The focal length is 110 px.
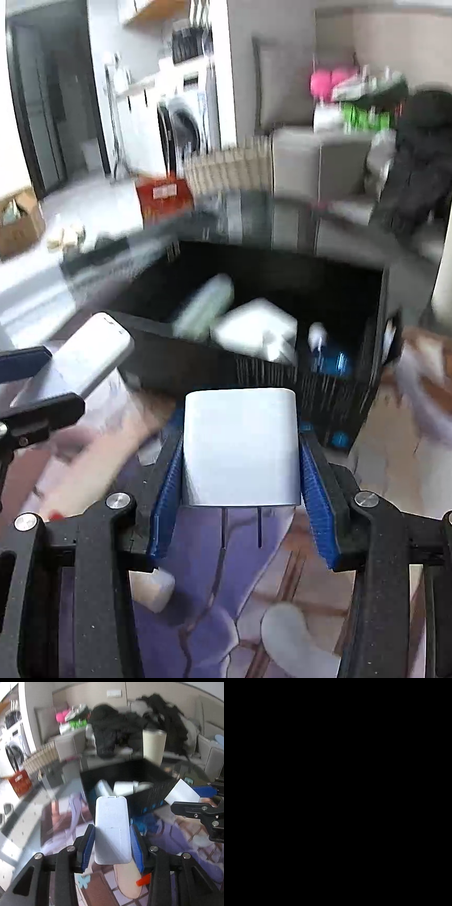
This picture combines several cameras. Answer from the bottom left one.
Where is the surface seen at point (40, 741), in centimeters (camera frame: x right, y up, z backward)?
(-88.1, 66.0, -108.6)

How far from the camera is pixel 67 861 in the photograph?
60 mm

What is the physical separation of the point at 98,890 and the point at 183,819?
21.9cm

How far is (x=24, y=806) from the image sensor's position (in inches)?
11.66

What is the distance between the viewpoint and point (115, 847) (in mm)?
112

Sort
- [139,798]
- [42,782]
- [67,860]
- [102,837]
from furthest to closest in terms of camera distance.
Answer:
[42,782]
[139,798]
[102,837]
[67,860]

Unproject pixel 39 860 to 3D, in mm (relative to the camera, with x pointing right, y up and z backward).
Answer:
(-52, -47, -57)

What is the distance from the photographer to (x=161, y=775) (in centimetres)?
23.7

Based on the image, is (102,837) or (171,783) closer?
(102,837)

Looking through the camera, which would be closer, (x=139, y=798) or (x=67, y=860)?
(x=67, y=860)

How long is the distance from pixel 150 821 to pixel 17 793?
4.847ft

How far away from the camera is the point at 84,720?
1.016 m

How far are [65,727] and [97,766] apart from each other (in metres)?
1.136

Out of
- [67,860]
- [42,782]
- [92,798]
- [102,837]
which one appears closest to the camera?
[67,860]

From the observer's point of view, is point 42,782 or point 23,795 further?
point 23,795

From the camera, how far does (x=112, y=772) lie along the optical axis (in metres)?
0.272

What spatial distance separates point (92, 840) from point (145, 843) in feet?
0.165

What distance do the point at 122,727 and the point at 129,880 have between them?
96.1cm

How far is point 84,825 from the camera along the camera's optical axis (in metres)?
0.222

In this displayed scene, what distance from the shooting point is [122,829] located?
0.123m

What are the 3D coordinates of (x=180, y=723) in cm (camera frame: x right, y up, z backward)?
(48.7, 51.6, -57.9)

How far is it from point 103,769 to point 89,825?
0.169 m

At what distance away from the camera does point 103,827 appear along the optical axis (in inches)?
4.85
